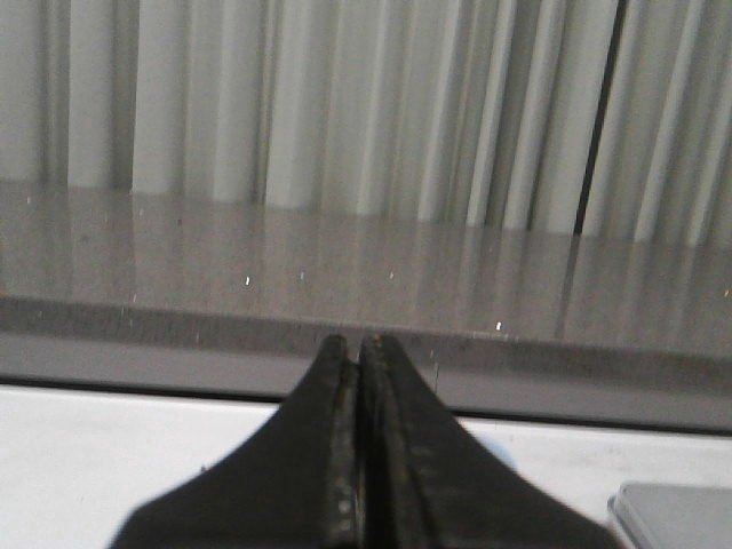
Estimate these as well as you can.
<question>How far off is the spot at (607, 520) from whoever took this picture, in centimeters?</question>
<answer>The spot at (607, 520) lies at roughly 45.9cm from the camera.</answer>
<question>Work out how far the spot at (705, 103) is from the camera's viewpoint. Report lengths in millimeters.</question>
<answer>From where the picture was taken, the spot at (705, 103) is about 1193mm away.</answer>
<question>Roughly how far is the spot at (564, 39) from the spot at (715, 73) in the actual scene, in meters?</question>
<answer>The direct distance between the spot at (564, 39) and the spot at (715, 73) works out to 0.325m.</answer>
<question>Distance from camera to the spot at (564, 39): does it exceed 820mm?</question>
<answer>Yes.</answer>
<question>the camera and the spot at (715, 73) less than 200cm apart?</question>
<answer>Yes.</answer>
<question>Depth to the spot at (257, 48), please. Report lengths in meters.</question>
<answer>Measured from the camera, the spot at (257, 48) is 1.156m away.</answer>
